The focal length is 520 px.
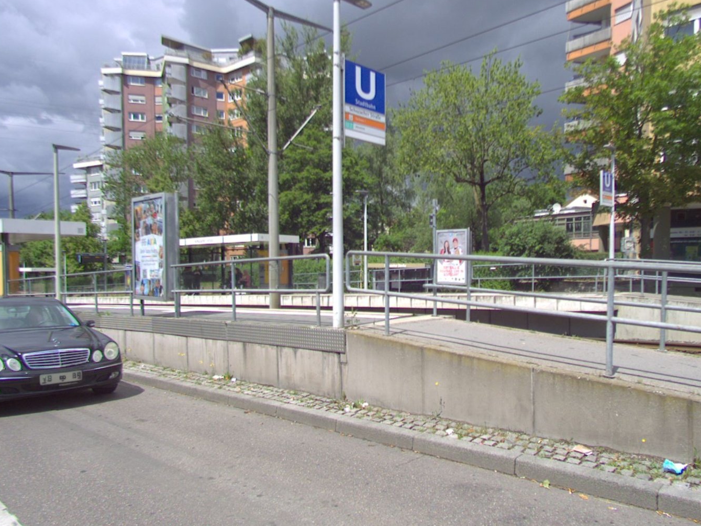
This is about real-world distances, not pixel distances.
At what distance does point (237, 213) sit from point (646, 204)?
127ft

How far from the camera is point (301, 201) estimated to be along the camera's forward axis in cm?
4627

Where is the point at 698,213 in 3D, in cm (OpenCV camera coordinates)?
(1738, -240, 2520)

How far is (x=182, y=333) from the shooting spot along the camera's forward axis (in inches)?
341

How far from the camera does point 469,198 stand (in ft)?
133

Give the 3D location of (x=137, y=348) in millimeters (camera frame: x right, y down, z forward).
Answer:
(-3910, 1537, 9824)

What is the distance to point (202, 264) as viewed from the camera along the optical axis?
8325mm

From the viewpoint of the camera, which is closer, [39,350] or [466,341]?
[466,341]

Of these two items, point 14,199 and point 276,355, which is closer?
point 276,355

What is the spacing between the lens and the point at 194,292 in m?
8.60

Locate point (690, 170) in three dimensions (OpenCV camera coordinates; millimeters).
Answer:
(12630, -3359, 18845)

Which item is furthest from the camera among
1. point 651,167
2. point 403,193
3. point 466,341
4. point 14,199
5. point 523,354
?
point 403,193

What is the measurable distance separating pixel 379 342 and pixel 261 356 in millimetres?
2163

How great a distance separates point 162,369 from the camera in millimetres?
9143

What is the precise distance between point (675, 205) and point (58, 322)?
25.0 m

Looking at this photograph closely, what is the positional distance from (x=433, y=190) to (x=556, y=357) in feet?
140

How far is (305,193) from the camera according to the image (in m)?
45.8

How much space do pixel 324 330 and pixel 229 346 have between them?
6.52 feet

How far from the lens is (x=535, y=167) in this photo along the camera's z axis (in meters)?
29.3

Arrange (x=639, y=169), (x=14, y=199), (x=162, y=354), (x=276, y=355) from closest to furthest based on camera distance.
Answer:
(x=276, y=355) → (x=162, y=354) → (x=639, y=169) → (x=14, y=199)

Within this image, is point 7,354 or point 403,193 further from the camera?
point 403,193

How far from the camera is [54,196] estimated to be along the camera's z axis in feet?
43.7

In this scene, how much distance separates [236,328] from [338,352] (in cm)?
206
